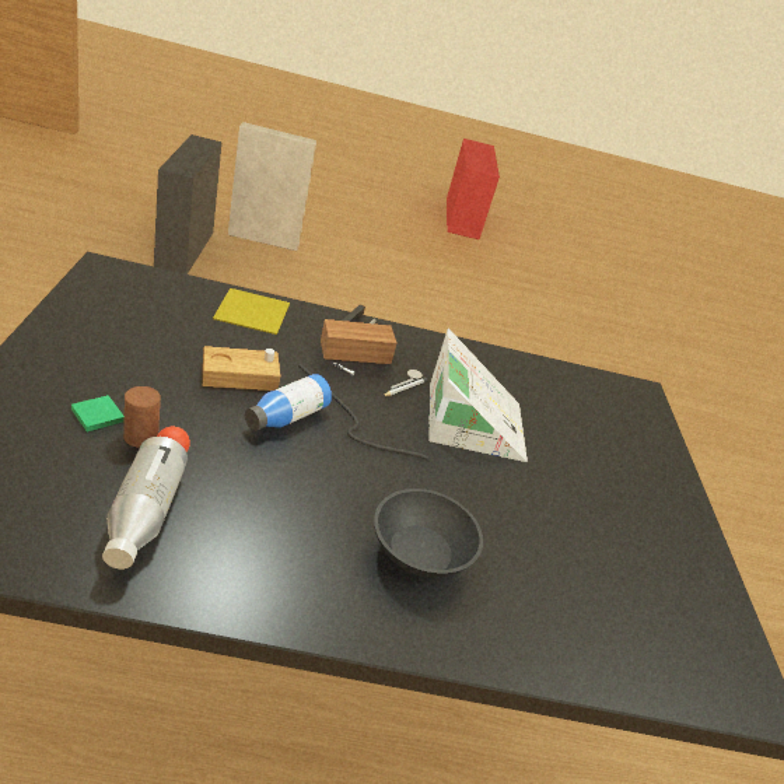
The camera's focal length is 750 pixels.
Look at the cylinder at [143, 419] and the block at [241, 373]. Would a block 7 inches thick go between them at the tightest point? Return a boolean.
false
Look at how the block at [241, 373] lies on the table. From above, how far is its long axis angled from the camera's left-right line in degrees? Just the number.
11
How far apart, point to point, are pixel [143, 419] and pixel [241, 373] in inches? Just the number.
7
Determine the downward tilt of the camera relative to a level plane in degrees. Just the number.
35
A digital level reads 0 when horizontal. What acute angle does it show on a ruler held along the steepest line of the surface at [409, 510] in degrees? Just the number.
53
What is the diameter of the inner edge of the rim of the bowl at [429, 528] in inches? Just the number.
5
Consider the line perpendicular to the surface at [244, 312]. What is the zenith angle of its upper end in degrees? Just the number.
0
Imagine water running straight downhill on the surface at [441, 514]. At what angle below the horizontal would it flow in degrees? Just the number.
54
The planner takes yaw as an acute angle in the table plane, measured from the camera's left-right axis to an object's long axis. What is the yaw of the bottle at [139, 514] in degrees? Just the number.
88
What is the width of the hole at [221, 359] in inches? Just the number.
1
